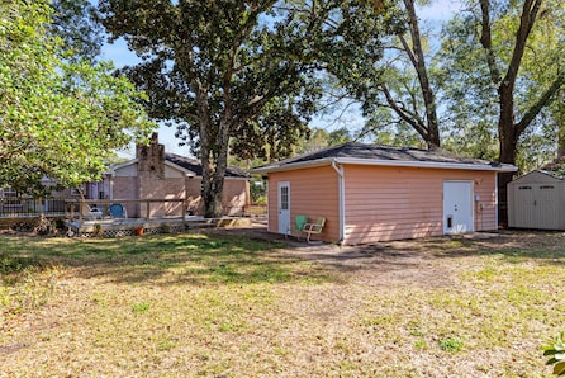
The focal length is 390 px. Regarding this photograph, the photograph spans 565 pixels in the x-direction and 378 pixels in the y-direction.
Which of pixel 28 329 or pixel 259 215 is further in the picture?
pixel 259 215

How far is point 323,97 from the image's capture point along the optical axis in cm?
2020

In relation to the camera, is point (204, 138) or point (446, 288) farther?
point (204, 138)

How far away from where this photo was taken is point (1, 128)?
3.88 m

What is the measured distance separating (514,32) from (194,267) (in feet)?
69.9

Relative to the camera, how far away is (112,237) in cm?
1345

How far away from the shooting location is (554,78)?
1751cm

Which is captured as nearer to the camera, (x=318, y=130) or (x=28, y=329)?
(x=28, y=329)

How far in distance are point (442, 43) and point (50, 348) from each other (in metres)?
20.2

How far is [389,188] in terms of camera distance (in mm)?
11697

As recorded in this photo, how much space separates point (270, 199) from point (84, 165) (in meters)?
9.73

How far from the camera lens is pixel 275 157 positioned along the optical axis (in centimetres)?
2184

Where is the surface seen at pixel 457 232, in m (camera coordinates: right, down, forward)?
(6.06, 1.52, 13.18)

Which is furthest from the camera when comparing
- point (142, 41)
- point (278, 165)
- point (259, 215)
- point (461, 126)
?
point (259, 215)

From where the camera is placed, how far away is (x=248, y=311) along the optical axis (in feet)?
17.0

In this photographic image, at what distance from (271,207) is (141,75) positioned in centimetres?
902

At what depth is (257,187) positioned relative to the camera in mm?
35690

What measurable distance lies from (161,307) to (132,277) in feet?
7.34

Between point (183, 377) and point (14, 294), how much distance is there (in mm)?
4027

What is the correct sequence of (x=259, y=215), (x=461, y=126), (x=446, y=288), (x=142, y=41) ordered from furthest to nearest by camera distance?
1. (x=259, y=215)
2. (x=461, y=126)
3. (x=142, y=41)
4. (x=446, y=288)

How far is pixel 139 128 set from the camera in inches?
228

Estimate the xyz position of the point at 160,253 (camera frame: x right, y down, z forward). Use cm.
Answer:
(-318, 168, 1010)

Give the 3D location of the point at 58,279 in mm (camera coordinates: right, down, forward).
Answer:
(-4077, 1661, 7104)
